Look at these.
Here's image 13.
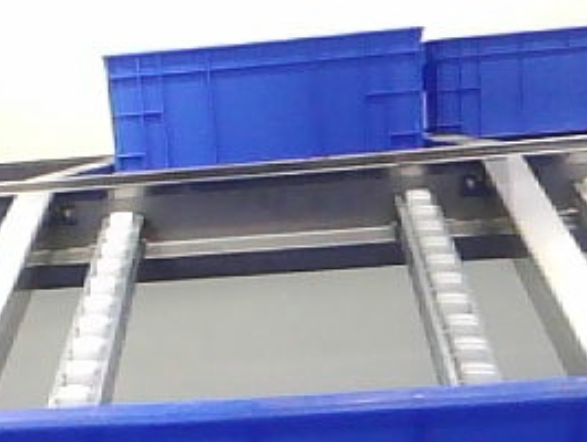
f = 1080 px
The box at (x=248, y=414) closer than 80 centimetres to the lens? Yes
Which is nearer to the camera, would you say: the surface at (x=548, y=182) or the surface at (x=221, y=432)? The surface at (x=221, y=432)
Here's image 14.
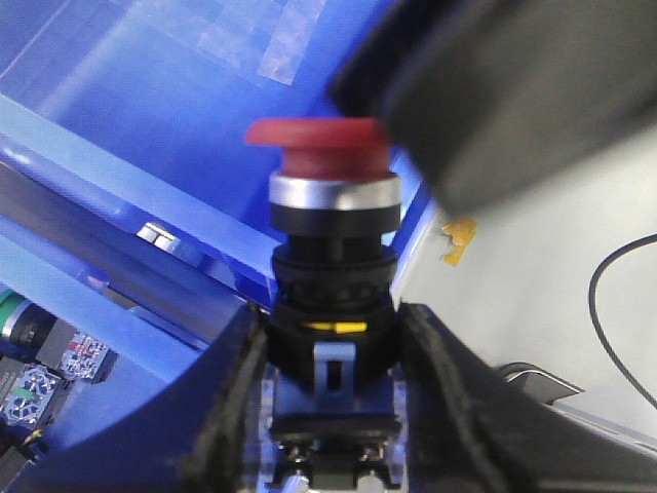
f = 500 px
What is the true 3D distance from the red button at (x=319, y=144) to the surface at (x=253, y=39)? 37.2 centimetres
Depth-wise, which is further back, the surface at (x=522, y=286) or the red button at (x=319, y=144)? The surface at (x=522, y=286)
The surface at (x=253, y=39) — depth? 43.0 centimetres
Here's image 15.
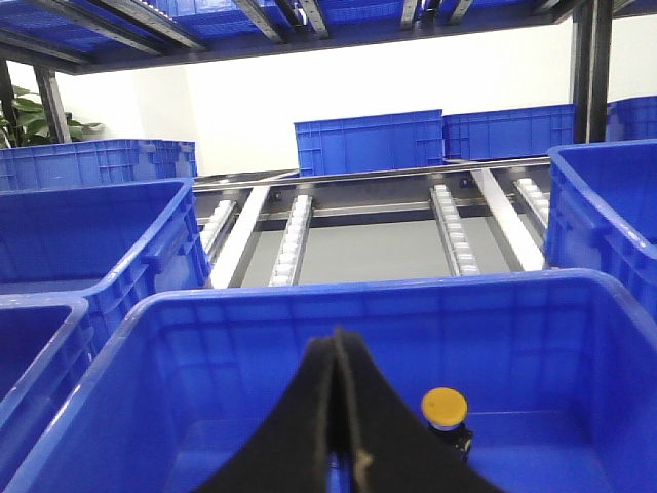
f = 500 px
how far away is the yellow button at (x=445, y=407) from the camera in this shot 43.5 centimetres
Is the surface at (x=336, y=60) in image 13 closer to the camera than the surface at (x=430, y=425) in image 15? No
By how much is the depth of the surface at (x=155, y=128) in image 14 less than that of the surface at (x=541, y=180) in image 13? 75.6 centimetres
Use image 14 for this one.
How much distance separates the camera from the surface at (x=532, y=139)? 6.6 centimetres
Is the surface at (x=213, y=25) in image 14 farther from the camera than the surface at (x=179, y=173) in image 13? No
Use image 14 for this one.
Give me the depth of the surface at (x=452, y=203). 10.2 centimetres
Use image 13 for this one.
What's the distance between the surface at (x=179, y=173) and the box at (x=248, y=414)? 73.1 centimetres
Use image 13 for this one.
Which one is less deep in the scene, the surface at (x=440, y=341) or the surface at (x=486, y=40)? The surface at (x=440, y=341)
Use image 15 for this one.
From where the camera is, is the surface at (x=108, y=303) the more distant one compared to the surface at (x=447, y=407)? Yes
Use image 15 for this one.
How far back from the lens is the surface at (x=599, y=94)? 164.1 centimetres
